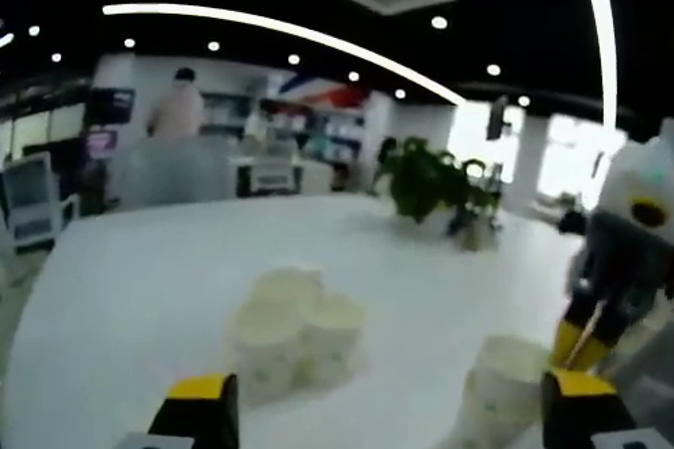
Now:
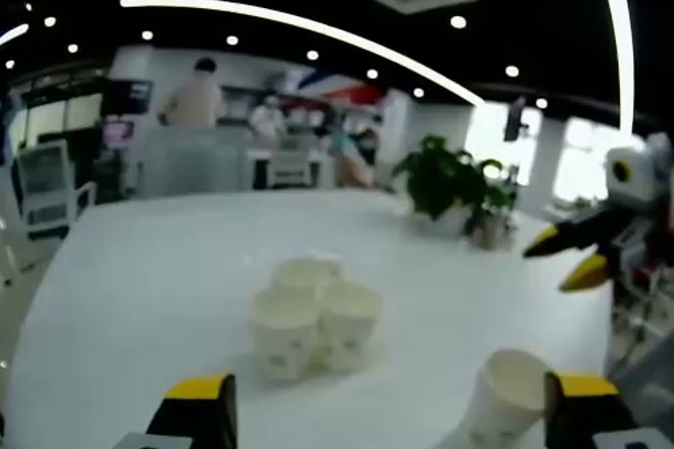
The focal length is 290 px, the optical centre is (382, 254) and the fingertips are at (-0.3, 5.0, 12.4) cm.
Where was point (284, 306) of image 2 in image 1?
[265, 321]
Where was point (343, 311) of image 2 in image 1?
[325, 325]
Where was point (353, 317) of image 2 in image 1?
[336, 330]
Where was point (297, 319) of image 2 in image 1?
[278, 334]
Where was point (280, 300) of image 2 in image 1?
[262, 315]
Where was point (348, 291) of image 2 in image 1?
[330, 303]
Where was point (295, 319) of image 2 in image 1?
[277, 334]
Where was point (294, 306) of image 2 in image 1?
[276, 320]
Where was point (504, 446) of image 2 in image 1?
out of view
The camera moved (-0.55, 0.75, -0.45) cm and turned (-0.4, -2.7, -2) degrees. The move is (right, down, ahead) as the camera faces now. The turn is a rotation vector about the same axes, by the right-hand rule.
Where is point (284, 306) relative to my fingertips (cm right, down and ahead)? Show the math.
Match in image 1: (265, 321)
Lens distortion: small
Corrected for the turn = (265, 321) rotated by (0.4, 2.7, 2) degrees = (279, 314)
Disparity in y = 314 - 306 = 8 px, too small to triangulate
Depth by eye ≈ 25.8 cm
Right of the camera ≈ -9.3 cm
Down from the camera ≈ 5.0 cm
Offset = (right, down, depth) - fingertips = (-9.3, 5.0, 25.8) - (-0.3, 5.0, 12.4) = (-9.0, 0.0, 13.4) cm
Would closing now pinch that exact spot? no
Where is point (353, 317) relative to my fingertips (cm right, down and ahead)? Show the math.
Match in image 1: (336, 330)
Lens distortion: small
Corrected for the turn = (336, 330) rotated by (0.4, 2.7, 2) degrees = (347, 326)
Disparity in y = 326 - 317 = 9 px, too small to triangulate
Depth by eye ≈ 26.3 cm
Right of the camera = (x - centre x) · depth / focal length = (353 - 382) · 26.3 / 290 = -2.6 cm
Down from the camera = (y - centre y) · depth / focal length = (317 - 254) · 26.3 / 290 = 5.7 cm
Offset = (right, down, depth) - fingertips = (-2.6, 5.7, 26.3) - (-0.3, 5.0, 12.4) = (-2.3, 0.7, 13.9) cm
Would closing now pinch that exact spot? no
